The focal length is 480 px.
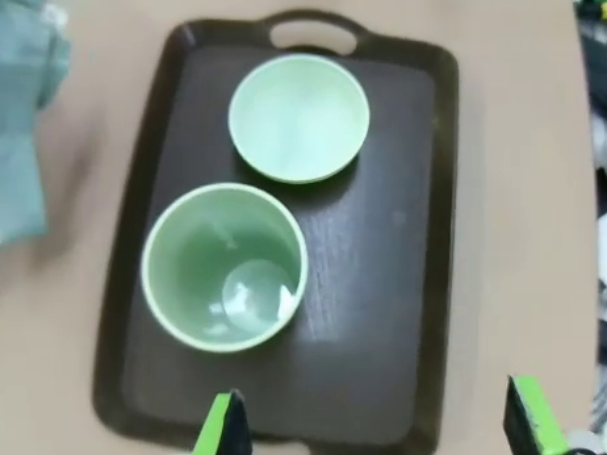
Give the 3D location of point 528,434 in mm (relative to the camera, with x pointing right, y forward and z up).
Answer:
(55, 101, -51)

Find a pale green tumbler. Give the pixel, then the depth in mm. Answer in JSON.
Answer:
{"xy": [222, 267], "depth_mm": 378}

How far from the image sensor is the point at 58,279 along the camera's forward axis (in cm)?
41.0

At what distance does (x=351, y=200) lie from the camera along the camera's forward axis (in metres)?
0.419

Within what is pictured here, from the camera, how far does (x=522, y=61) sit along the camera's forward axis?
0.460 meters

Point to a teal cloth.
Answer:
(0, 87)

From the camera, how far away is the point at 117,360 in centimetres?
38.1

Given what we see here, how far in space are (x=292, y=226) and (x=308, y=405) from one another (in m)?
0.194

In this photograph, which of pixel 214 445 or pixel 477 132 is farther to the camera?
pixel 477 132

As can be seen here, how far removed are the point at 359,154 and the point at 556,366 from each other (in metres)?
0.269

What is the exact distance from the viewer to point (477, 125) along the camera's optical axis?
441 millimetres

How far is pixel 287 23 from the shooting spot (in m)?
0.471

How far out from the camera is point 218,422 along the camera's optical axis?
4.53 inches

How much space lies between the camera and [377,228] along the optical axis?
41.3 cm

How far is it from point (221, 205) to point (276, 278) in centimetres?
13.8

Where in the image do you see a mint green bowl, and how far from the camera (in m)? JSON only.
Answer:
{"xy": [298, 119], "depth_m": 0.416}

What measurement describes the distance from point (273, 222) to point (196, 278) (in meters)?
0.084

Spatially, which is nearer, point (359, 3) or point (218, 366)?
point (218, 366)

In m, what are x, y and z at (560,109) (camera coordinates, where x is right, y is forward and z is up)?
(0.270, 0.445, 0.127)

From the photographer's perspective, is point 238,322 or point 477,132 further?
point 477,132
